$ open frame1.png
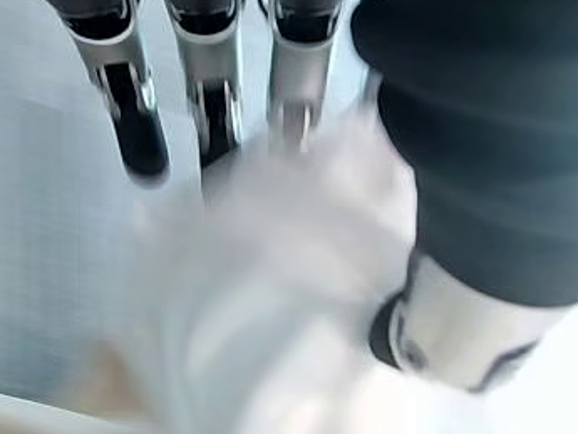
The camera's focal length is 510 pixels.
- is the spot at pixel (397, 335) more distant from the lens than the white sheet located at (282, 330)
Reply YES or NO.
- NO
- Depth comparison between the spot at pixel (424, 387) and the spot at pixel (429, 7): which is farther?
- the spot at pixel (424, 387)
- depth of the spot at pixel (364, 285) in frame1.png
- approximately 0.177 metres
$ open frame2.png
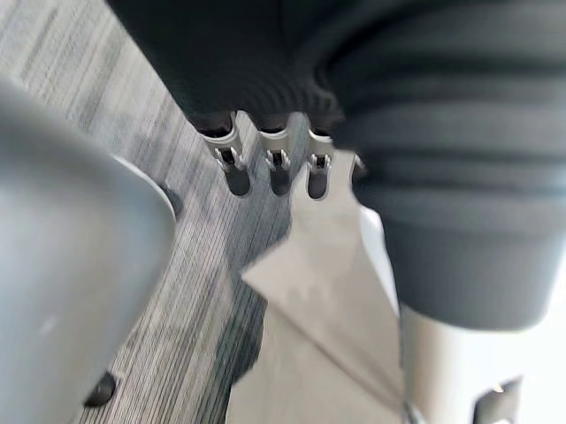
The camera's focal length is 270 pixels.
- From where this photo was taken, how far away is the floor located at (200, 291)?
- approximately 0.522 metres
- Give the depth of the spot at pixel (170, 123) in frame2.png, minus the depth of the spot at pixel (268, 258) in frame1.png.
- 0.310 metres
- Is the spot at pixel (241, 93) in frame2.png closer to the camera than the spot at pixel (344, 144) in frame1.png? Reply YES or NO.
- YES
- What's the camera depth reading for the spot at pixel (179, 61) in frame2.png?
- approximately 0.065 metres
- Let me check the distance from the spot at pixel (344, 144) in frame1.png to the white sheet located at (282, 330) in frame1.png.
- approximately 0.069 metres
